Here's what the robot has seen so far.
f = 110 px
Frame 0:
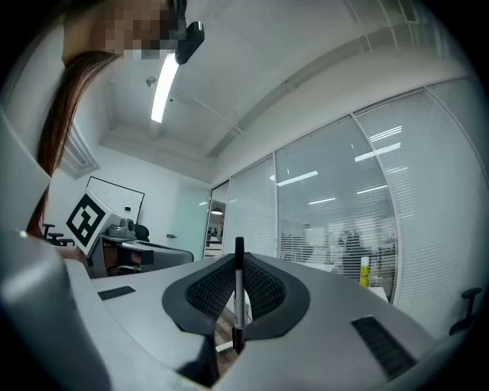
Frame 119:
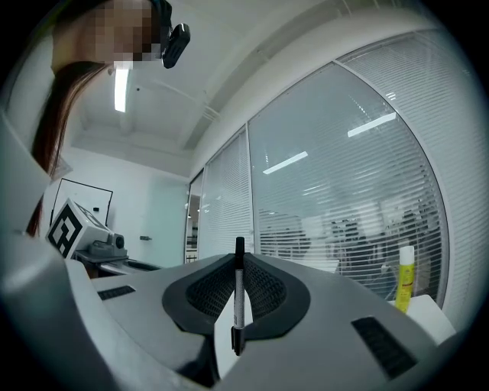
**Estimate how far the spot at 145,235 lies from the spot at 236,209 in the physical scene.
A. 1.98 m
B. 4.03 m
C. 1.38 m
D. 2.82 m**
A

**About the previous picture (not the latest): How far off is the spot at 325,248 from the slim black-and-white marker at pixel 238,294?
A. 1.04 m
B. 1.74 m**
A

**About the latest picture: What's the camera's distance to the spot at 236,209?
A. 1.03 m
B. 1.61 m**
A

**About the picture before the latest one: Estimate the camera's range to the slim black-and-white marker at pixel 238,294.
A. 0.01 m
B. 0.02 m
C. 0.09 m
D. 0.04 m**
C

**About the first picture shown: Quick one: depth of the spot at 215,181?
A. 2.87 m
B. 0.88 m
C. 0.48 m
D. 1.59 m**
A

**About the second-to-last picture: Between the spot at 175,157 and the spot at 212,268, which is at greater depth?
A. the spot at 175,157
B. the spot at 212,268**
A

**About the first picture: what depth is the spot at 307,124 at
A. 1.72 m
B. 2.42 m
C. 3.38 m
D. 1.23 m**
D

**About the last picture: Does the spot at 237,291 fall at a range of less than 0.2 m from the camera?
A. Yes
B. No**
A

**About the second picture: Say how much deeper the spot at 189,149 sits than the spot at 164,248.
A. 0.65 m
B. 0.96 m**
B

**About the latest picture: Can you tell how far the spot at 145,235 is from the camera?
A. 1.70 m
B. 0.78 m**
A

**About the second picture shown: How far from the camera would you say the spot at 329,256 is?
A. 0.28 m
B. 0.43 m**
B

